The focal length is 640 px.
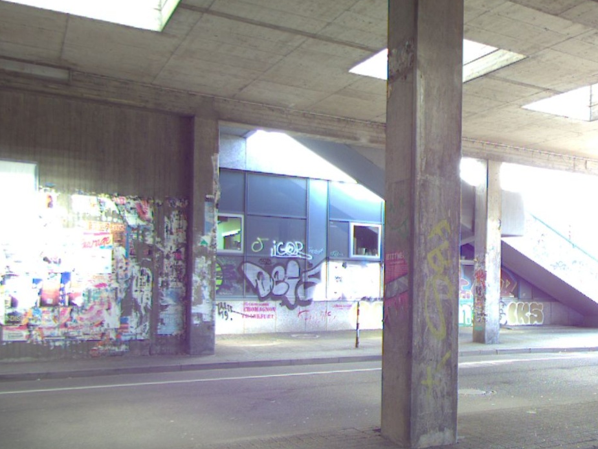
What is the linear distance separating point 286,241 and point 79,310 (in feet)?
20.9

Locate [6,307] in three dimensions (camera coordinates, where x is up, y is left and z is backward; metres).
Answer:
(-1.39, 4.87, -11.79)

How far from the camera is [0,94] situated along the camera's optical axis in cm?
1203

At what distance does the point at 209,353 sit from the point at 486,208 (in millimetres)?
7569

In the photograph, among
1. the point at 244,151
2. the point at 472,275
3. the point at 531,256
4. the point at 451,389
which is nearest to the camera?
the point at 451,389

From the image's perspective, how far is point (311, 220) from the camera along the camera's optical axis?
17.7m

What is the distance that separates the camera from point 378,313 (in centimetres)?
546

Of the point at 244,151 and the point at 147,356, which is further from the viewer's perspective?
the point at 244,151

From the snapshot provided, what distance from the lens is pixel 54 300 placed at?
475 inches

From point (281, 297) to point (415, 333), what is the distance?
40.3 feet

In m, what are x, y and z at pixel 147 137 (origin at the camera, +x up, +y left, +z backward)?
(1.53, 2.74, -12.80)

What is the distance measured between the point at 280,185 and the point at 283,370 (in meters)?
7.71

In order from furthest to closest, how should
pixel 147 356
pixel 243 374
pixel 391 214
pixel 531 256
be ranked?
pixel 531 256, pixel 147 356, pixel 243 374, pixel 391 214

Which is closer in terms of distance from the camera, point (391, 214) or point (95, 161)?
point (391, 214)

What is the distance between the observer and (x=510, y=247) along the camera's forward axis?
18.3m

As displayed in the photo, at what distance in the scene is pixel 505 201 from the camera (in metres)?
16.5

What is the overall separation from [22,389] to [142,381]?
1.46 m

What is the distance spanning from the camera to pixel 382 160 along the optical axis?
5.58 metres

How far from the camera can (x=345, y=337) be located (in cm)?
1536

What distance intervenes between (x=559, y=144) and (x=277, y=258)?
7.96 m

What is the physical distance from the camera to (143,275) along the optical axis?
12619 mm

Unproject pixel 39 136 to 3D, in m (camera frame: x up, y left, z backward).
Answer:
(1.43, 4.38, -12.15)
